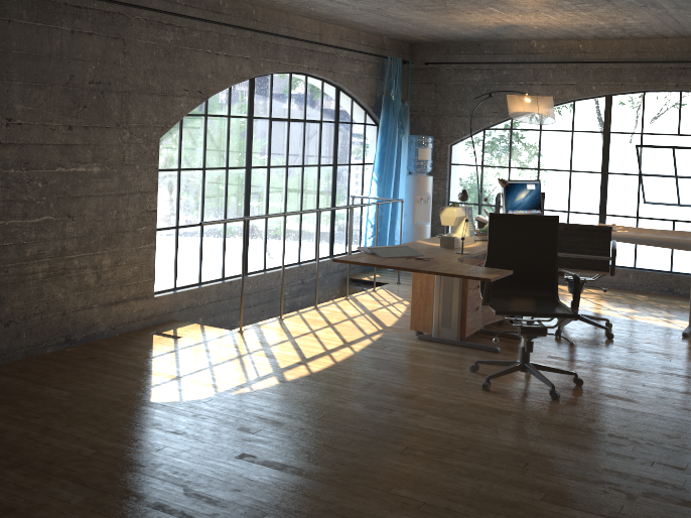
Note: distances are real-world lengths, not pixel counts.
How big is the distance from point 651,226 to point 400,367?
53.6 ft

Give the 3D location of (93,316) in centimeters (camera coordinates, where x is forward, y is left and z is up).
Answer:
(600, 171, -39)

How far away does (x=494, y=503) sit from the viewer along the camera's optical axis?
3802 millimetres

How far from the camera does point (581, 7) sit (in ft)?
22.5

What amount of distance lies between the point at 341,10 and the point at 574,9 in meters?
1.89

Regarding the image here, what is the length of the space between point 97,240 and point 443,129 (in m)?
5.05

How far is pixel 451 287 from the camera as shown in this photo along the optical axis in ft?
21.1

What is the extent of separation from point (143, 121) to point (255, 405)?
7.87 feet

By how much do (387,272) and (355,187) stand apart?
28.3 m

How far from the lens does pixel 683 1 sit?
6417 millimetres

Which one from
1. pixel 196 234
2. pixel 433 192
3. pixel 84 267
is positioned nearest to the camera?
pixel 84 267

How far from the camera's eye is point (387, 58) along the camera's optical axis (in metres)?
9.28

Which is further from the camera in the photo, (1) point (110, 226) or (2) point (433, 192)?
(2) point (433, 192)

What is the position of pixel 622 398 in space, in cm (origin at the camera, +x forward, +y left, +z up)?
(541, -160, -80)

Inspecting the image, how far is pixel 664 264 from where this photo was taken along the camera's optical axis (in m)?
20.0

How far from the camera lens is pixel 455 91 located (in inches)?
387

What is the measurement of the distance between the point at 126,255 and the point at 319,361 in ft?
5.16

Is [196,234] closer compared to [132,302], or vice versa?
[132,302]

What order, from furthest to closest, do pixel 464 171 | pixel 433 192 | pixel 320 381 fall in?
1. pixel 464 171
2. pixel 433 192
3. pixel 320 381

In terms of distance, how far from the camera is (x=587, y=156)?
23462 millimetres

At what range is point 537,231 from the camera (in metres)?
5.70

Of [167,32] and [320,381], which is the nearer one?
[320,381]

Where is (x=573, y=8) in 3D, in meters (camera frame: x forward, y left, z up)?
(6.92, -1.79, 1.96)
